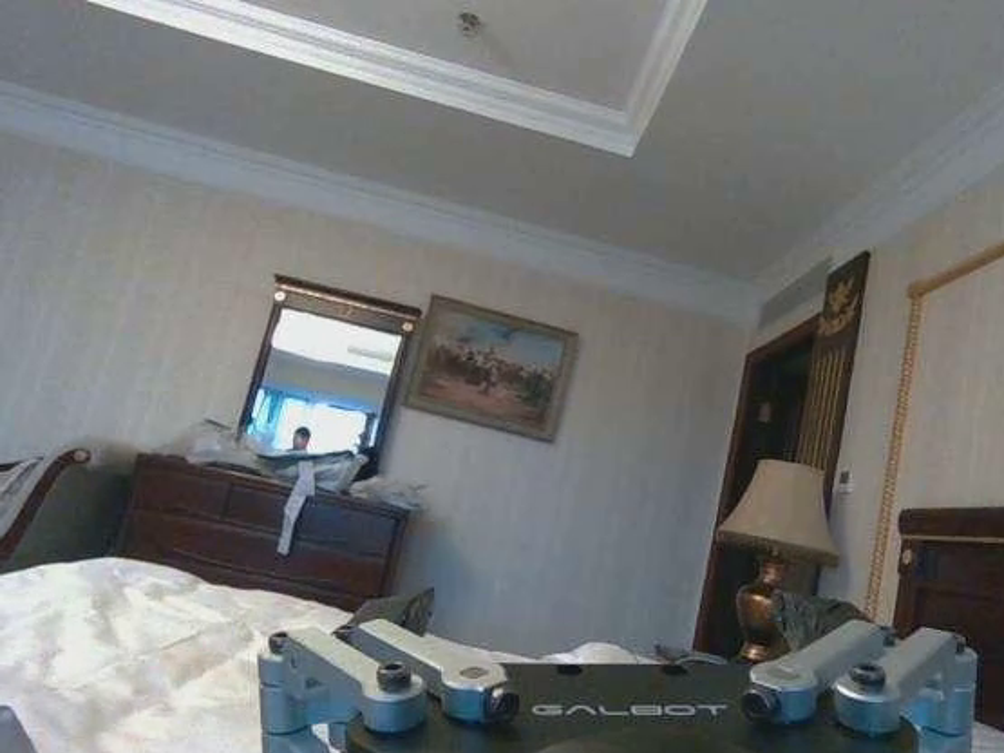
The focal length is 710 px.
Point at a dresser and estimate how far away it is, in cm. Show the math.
Location: (255, 525)
Edge pixels: (127, 501), (394, 565)
Span in pixels = √((394 − 127)² + (565 − 501)²) = 275 px
Physical span ≈ 115.3 cm
Depth = focal length × physical span ÷ span in pixels = 710 × 115.3 ÷ 275 = 297.7 cm
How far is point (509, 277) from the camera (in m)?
3.842
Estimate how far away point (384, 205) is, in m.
3.777
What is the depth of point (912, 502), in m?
2.190
